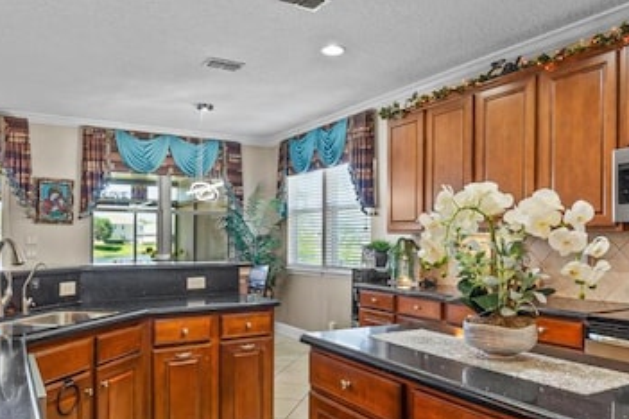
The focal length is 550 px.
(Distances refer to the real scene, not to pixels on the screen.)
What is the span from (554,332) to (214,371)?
1965 millimetres

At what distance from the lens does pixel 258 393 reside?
3.31 metres

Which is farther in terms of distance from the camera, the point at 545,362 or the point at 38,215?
the point at 38,215

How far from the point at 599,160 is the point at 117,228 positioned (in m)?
5.29

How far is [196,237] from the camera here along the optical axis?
7.07 metres

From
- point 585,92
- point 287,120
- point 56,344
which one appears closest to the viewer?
point 56,344

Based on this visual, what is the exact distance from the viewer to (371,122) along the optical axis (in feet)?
18.0

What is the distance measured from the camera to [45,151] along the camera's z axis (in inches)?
243

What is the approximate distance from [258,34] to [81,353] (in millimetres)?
2389

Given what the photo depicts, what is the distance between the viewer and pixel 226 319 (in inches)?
126

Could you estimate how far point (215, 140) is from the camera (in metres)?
7.09

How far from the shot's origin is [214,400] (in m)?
3.14

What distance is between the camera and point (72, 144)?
20.7ft

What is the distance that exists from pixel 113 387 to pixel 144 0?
7.16 feet

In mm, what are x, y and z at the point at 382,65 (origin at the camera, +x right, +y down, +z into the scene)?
(539, -1128, 4472)

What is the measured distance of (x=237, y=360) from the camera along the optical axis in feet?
10.6

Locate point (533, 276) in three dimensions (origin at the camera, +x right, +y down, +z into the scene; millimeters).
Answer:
(668, 209, 1672)

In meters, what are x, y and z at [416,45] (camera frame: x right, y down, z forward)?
(0.73, -1.15, 4.03)

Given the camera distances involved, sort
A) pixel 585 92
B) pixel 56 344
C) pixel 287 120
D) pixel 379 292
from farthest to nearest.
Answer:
pixel 287 120 → pixel 379 292 → pixel 585 92 → pixel 56 344

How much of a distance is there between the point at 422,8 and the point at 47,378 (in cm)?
282

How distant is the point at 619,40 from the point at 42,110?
17.6 feet

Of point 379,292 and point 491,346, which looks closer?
point 491,346

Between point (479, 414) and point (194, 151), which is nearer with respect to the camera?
point (479, 414)
